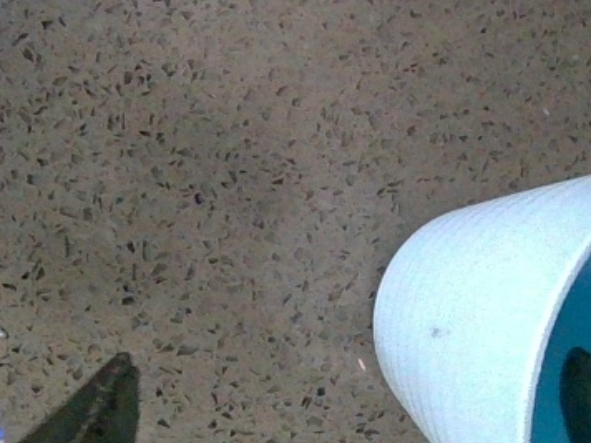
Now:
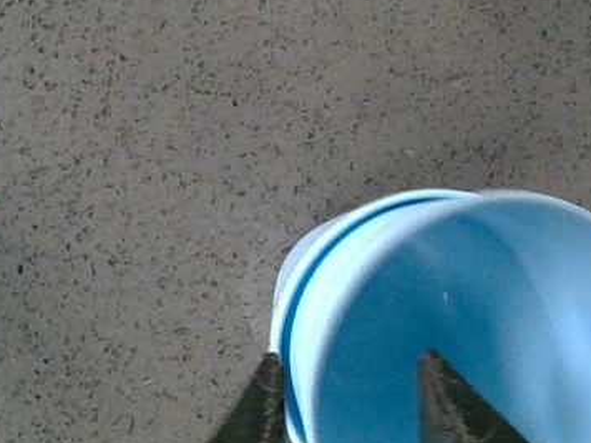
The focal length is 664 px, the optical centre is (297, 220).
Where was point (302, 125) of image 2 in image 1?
out of view
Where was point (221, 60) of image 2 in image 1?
out of view
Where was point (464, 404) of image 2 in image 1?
on the gripper
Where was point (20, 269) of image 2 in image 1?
out of view
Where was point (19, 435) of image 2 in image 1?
out of view
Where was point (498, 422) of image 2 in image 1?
on the gripper
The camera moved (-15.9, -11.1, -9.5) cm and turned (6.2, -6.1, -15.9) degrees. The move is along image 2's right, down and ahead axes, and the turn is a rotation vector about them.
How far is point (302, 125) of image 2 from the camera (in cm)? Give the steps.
In image 1: out of view, so can't triangulate
Depth ~ 23.3 cm
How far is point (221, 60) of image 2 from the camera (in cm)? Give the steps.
In image 1: out of view, so can't triangulate
Depth ~ 22.9 cm
